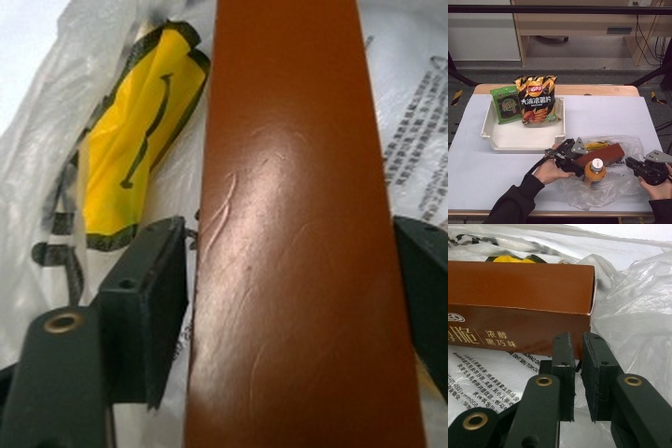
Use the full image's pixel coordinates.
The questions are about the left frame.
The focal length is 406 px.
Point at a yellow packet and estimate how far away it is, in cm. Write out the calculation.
Position in the image: (135, 140)
Opposite edges: (99, 116), (167, 149)
Span in the image = sqrt((167 - 99)**2 + (149 - 116)**2) = 76 px
Actual span ~ 2.9 cm
Depth = focal length * actual span / span in the image = 406 * 2.9 / 76 = 15.5 cm
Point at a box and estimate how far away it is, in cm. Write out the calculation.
Position in the image: (299, 187)
Opposite edges: (198, 224), (391, 224)
Span in the image = 391 - 198 = 193 px
Actual span ~ 4.1 cm
Depth = focal length * actual span / span in the image = 406 * 4.1 / 193 = 8.6 cm
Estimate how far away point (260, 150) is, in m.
0.095
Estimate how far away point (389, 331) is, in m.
0.077
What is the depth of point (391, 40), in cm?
19.6
